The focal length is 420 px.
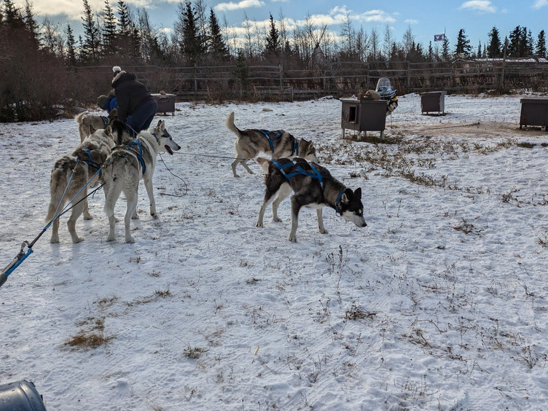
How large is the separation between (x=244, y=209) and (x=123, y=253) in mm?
2350

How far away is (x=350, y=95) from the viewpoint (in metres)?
25.8

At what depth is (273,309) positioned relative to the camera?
383 cm

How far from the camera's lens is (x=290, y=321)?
3.63 m

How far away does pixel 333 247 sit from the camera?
536cm

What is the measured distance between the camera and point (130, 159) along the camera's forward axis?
5.32m

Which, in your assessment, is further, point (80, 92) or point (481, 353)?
point (80, 92)

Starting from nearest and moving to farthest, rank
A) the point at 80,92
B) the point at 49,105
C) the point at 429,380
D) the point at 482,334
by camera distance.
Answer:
the point at 429,380 → the point at 482,334 → the point at 49,105 → the point at 80,92

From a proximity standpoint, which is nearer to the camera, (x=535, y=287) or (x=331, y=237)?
(x=535, y=287)

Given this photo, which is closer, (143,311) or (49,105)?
(143,311)

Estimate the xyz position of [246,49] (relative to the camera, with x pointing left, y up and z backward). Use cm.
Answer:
(271, 1534, -4200)

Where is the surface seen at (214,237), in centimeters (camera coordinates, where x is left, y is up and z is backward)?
(80, -43, -564)

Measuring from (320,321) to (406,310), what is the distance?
2.84 feet

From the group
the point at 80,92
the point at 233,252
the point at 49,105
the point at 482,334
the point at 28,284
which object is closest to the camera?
the point at 482,334

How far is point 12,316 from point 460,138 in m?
12.0

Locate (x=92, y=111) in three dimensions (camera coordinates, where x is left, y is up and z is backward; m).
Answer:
(8.29, 4.28, -19.34)

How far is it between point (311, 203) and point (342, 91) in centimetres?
2302

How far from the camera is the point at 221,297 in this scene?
4.03m

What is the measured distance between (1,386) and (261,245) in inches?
152

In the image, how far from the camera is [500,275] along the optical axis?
4660mm

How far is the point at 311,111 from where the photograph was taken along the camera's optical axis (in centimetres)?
2098

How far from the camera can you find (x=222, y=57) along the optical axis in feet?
107

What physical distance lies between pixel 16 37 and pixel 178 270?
18.3 meters
